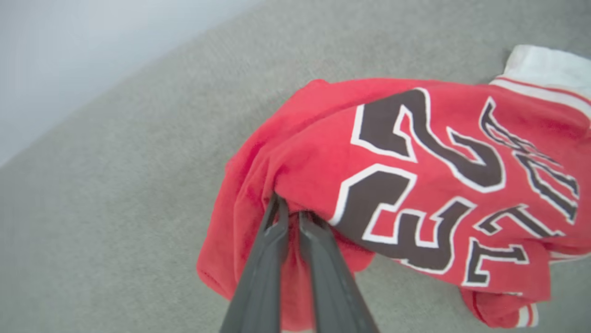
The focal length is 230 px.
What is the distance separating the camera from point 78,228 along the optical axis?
26.3 centimetres

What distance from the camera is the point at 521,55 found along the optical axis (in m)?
0.226

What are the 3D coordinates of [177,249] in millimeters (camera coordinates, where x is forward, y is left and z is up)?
(234, 122, -91)

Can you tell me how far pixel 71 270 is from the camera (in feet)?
0.838

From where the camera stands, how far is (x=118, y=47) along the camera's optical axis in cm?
32.1

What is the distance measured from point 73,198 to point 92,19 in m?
0.229

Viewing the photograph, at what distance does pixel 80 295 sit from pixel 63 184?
0.462 feet

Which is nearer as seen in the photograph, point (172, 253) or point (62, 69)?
point (172, 253)

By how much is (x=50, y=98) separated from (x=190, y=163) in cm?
30.6

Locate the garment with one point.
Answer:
(314, 152)

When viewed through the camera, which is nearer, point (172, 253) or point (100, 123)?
point (172, 253)

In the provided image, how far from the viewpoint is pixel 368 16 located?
0.274m

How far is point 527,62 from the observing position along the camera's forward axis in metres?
0.218

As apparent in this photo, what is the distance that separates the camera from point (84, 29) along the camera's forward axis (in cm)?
27.7

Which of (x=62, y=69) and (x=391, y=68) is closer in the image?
(x=391, y=68)

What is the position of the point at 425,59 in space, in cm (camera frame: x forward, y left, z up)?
(24.6, -14.6, 11.4)

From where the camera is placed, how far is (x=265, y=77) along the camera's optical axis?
26.8cm

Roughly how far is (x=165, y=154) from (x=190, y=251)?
114 mm
